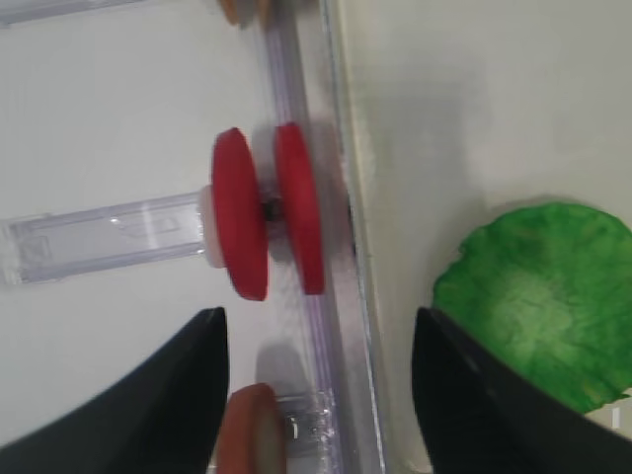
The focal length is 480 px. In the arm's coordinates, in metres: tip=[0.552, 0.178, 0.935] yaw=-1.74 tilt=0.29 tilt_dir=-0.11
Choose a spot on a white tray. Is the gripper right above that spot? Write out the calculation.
White tray: at (486, 106)
Spot straight below the gripper: (321, 269)
Error right in the picture ≈ 0.090 m
Error up in the picture ≈ 0.074 m
Picture right, in the arm's axes = (cos(yaw), sin(yaw)) = (cos(-1.74), sin(-1.74)) = (-0.168, -0.986)
Picture up, in the arm's axes = (-sin(yaw), cos(yaw)) = (0.986, -0.168)
Move = error right · picture right + error up · picture up = 0.090 · (-0.168, -0.986) + 0.074 · (0.986, -0.168) = (0.058, -0.101) m
New position = tip + move = (0.552, 0.178) + (0.058, -0.101) = (0.610, 0.077) m
Length of the move = √(0.058² + (-0.101)²) = 0.116 m
Lined up (within 0.02 m)? 0.116 ≥ 0.02, so no
